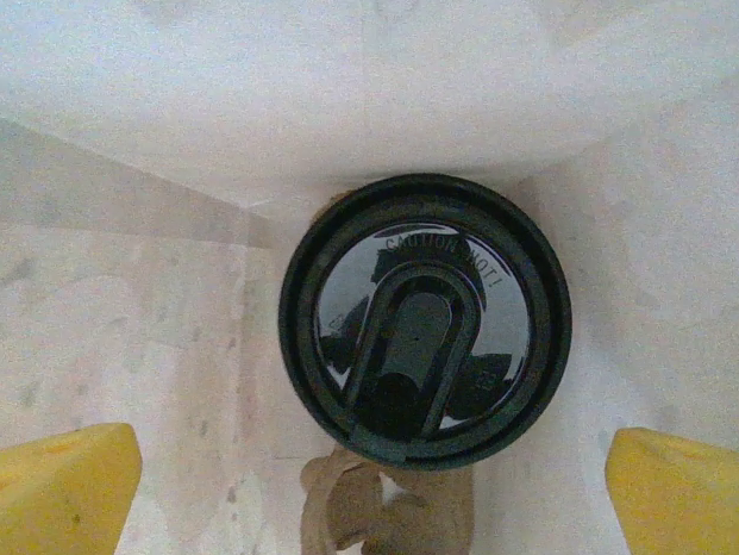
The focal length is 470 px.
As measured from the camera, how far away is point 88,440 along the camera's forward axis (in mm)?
81

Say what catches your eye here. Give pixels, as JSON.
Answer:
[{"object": "takeout coffee", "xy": [425, 319]}]

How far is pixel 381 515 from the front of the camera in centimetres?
25.9

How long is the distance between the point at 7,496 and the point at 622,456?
0.103 m

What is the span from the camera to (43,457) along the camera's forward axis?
74 mm

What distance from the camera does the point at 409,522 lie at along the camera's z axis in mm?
257

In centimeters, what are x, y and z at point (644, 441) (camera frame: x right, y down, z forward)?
(4.9, 2.9, 8.3)

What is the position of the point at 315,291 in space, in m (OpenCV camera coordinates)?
(-0.015, 0.004, 0.129)

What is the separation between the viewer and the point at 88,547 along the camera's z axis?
0.079 metres

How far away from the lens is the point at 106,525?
84mm

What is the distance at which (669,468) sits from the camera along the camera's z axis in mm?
76

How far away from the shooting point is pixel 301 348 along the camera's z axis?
0.428ft
